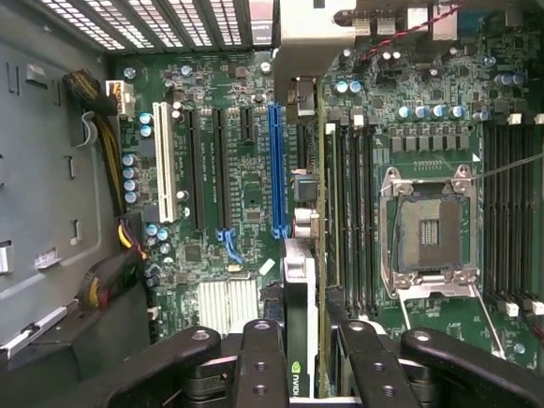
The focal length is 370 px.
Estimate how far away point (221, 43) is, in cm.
25.5
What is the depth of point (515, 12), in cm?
25.3
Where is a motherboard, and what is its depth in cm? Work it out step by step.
Position in the image: (437, 113)
Opposite edges: (142, 218), (539, 191)
Apparent size = sqrt((539 - 142)^2 + (218 - 191)^2) = 398 px
Physical size ≈ 30.5 cm
Distance from the camera = focal length * physical size / apparent size = 370 * 30.5 / 398 = 28.4 cm
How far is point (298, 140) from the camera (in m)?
0.274
